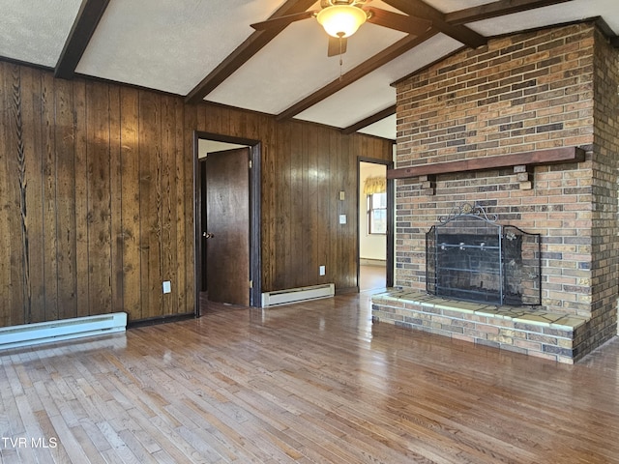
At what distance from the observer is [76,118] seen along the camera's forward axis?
3.66m

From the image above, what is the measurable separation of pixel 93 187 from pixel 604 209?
4535 millimetres

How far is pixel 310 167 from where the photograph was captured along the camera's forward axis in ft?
18.0

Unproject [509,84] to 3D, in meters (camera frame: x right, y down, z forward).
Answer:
(1.80, -1.33, 3.64)

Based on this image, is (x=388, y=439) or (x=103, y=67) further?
(x=103, y=67)

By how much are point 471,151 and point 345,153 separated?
2305 mm

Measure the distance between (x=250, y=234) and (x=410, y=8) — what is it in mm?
2963

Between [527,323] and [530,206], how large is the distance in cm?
103

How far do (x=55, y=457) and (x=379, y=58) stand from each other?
12.7 ft

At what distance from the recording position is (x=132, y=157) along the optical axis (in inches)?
156

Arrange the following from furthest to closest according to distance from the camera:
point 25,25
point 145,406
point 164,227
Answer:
1. point 164,227
2. point 25,25
3. point 145,406

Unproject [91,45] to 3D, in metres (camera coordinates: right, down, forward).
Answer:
(-1.76, -1.50, 3.26)

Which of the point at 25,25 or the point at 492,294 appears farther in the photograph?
the point at 492,294

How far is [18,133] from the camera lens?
339 cm

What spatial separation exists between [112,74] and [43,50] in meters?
0.56

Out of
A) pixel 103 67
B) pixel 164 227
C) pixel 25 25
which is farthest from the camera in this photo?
pixel 164 227

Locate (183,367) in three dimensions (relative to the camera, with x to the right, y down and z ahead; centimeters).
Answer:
(-91, 98, 290)

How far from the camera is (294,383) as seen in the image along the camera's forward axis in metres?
2.61

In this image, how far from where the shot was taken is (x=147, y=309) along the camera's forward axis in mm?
4098

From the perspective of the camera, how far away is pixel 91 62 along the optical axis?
347 centimetres

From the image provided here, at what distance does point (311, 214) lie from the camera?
18.1ft

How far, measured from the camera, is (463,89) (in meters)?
3.96

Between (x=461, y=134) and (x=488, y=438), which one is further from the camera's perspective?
(x=461, y=134)
